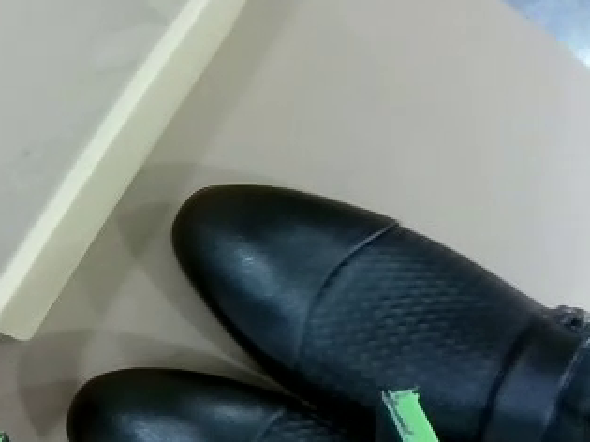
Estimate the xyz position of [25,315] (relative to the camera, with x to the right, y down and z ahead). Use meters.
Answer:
(-0.084, 0.031, 0.201)

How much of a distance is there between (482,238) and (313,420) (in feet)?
0.446

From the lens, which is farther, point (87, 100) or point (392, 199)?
point (392, 199)

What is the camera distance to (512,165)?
349mm

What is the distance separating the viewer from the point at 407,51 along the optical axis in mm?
344

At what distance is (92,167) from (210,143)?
13.7 cm

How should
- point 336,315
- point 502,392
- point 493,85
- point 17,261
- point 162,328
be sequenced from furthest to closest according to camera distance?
point 493,85
point 162,328
point 336,315
point 502,392
point 17,261

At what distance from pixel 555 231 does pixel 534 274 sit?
28 mm

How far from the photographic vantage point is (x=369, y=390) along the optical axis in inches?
9.82

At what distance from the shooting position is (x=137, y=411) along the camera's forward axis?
24.2cm

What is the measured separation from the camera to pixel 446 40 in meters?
0.352

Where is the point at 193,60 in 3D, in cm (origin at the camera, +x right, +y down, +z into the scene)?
(-3.7, -6.0, 24.7)

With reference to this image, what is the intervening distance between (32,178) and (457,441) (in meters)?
0.204

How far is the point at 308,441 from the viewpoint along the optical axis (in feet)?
0.807

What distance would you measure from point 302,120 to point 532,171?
131mm

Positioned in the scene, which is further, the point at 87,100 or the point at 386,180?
the point at 386,180

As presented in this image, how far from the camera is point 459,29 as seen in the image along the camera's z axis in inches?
14.03

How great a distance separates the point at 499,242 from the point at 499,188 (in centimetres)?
2.8

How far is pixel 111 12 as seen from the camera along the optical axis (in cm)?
30.2

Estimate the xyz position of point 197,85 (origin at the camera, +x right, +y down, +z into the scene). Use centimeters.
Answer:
(-4.4, -6.3, 30.8)

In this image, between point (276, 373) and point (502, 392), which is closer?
point (502, 392)

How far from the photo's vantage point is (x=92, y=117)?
291 mm

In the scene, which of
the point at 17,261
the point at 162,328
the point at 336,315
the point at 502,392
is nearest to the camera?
the point at 17,261
